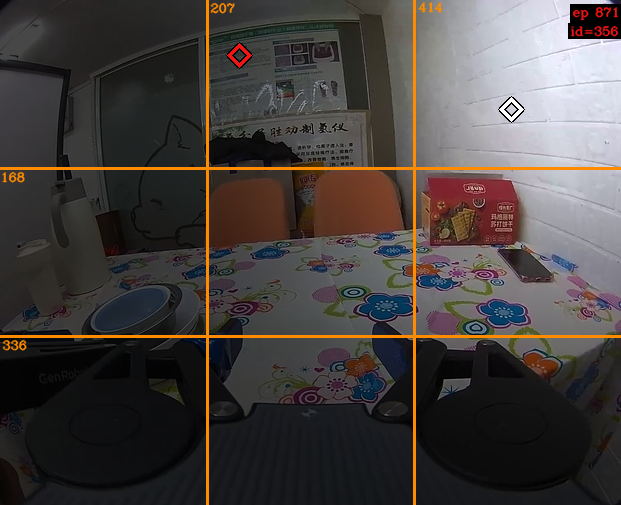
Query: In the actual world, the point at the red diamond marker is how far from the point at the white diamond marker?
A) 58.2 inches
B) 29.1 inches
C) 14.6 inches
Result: A)
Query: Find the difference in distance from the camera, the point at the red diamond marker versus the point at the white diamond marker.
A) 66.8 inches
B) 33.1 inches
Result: B)
